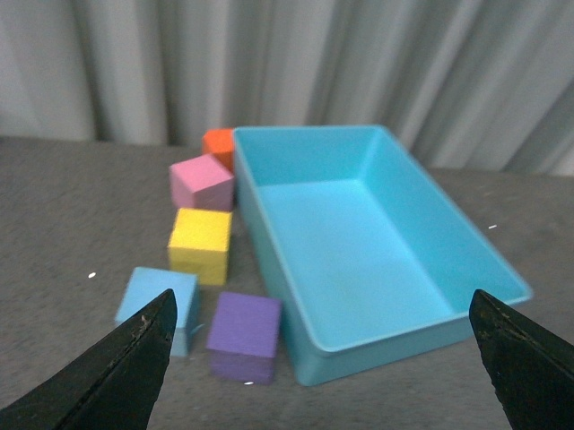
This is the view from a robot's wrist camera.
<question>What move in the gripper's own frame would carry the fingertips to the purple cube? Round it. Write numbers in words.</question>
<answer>Five centimetres to the left, seventeen centimetres down and fourteen centimetres forward.</answer>
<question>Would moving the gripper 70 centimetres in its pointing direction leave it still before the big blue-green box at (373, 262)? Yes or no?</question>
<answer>No.</answer>
